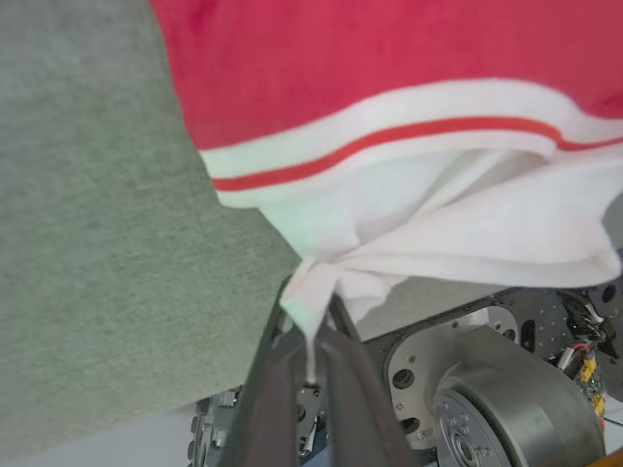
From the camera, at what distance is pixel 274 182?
9.6 centimetres

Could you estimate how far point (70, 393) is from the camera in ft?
0.398

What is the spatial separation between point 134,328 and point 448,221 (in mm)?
109

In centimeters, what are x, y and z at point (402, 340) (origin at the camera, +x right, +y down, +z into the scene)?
(9.7, 11.4, 37.8)

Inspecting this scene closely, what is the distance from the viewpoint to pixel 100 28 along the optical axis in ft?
0.257

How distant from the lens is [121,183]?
0.305 feet

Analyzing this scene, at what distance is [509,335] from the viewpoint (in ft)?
1.518

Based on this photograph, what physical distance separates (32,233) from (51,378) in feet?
0.180

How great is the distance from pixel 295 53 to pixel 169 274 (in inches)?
2.92

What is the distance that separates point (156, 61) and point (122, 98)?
0.49 inches

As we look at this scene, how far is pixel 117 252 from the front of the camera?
0.101 m

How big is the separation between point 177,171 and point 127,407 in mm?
97

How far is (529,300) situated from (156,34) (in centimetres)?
52.2

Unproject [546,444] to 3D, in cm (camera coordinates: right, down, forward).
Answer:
(19.8, 17.8, 29.2)

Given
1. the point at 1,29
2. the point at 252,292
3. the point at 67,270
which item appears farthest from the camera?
the point at 252,292

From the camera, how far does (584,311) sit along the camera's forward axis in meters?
0.491

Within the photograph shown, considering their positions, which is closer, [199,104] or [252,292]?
[199,104]

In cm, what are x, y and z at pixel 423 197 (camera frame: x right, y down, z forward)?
(3.7, -1.2, 11.6)

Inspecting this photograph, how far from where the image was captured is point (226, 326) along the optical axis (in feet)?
0.426

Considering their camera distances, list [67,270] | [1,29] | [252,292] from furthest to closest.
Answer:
1. [252,292]
2. [67,270]
3. [1,29]

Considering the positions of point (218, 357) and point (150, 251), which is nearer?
point (150, 251)

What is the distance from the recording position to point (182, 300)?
117 millimetres

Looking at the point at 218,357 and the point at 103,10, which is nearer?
the point at 103,10
